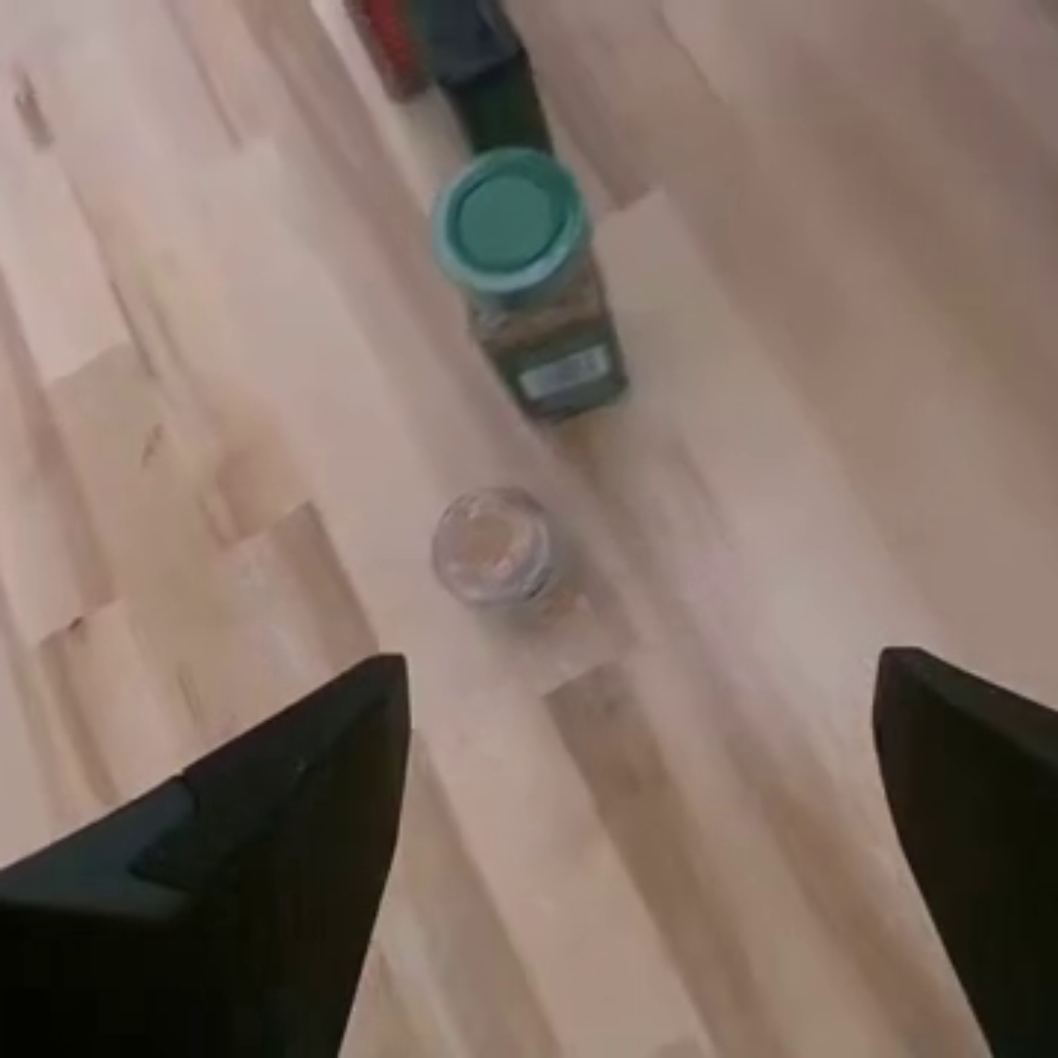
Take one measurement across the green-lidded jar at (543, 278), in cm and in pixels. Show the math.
Actual size ≈ 3.5 cm
Edges: (471, 303), (591, 263)
Apparent size = √((591 - 471)² + (303 - 263)²) = 126 px
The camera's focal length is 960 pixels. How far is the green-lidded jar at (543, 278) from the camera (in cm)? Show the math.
Depth = focal length · actual size / apparent size = 960 · 3.5 / 126 = 26.7 cm
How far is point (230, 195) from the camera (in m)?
0.41
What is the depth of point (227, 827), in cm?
6.6
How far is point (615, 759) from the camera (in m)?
0.33
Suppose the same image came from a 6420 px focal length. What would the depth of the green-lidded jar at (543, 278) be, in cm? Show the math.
Depth = focal length · actual size / apparent size = 6420 · 3.5 / 126 = 178.3 cm
